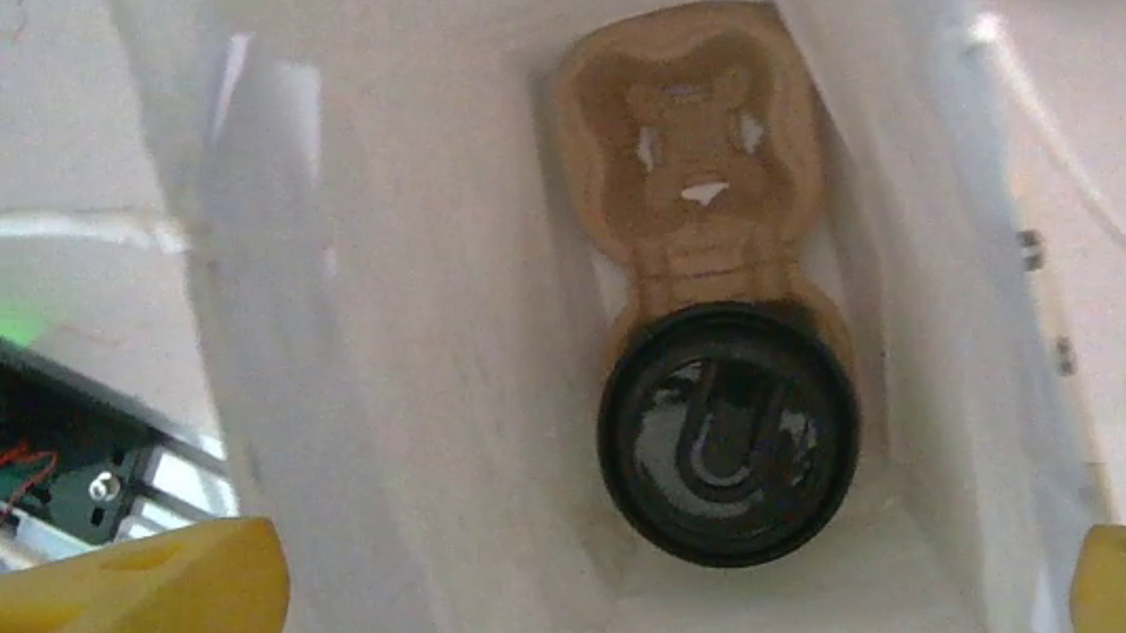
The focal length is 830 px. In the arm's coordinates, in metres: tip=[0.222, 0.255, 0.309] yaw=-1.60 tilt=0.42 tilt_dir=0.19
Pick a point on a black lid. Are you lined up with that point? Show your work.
Black lid: at (727, 415)
Spot straight below the gripper: (730, 343)
Offset right in the image ≈ -0.001 m
Offset up in the image ≈ -0.023 m
Image right, in the arm's axes = (cos(yaw), sin(yaw)) = (cos(-1.60), sin(-1.60)) = (-0.029, -1.000)
Image up, in the arm's axes = (-sin(yaw), cos(yaw)) = (1.000, -0.029)
Move = offset right × image right + offset up × image up = -0.001 × (-0.029, -1.000) + (-0.023) × (1.000, -0.029) = (-0.023, 0.002) m
New position = tip + move = (0.222, 0.255) + (-0.023, 0.002) = (0.199, 0.257) m
Distance to move = √((-0.023)² + 0.002²) = 0.023 m
Lined up (within 0.02 m)? 0.023 ≥ 0.02, so no
